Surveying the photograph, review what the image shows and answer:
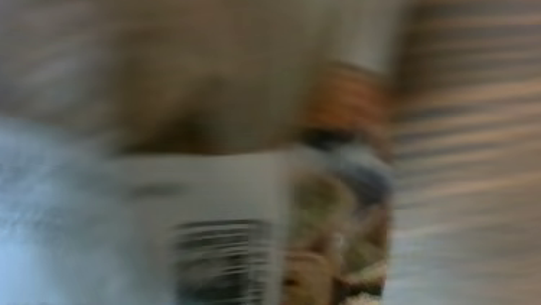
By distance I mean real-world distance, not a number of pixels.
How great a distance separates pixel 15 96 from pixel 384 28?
6.8cm

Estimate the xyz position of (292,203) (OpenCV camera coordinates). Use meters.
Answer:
(0.004, 0.010, 0.091)

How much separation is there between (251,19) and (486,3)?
0.043m

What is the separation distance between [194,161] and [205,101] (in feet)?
0.037

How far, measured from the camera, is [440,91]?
0.089 meters

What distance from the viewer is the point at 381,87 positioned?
0.293 feet

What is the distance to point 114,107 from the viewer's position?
91mm

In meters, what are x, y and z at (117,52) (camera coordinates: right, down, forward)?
(-0.026, -0.017, 0.088)

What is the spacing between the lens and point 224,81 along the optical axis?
0.088 m

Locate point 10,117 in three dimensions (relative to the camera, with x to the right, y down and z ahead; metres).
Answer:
(-0.047, -0.006, 0.094)

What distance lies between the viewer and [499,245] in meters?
0.101

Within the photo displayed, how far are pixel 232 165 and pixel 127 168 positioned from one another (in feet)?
0.065

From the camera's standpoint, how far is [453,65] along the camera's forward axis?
0.087 meters

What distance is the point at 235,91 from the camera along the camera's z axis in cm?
8.9

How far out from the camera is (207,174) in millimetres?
91

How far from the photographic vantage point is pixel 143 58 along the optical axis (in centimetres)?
8.8

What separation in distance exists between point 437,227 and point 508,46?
0.133 ft
